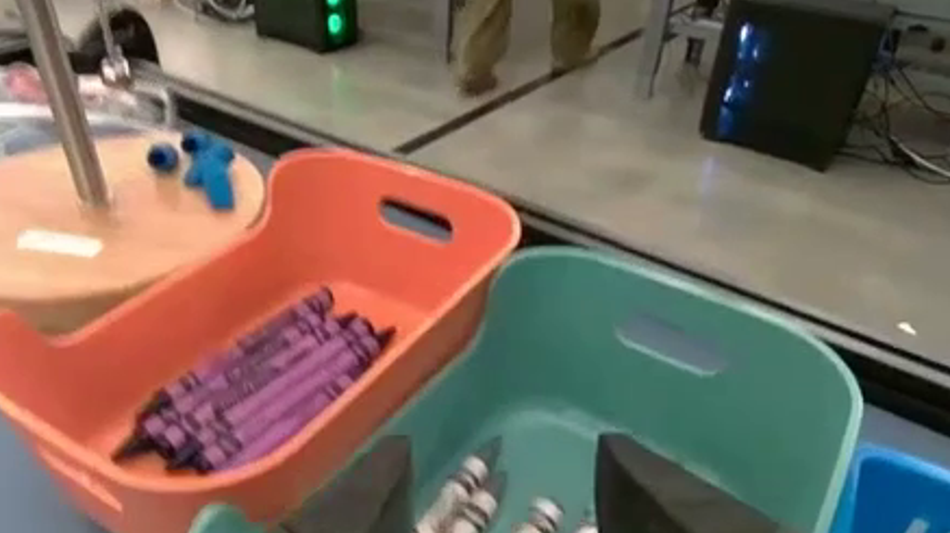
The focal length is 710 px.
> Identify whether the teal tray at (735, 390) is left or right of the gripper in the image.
right
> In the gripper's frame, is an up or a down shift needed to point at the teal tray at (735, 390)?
down
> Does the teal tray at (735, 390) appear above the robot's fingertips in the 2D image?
yes
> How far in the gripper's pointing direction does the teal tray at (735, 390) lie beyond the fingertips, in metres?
0.091 m
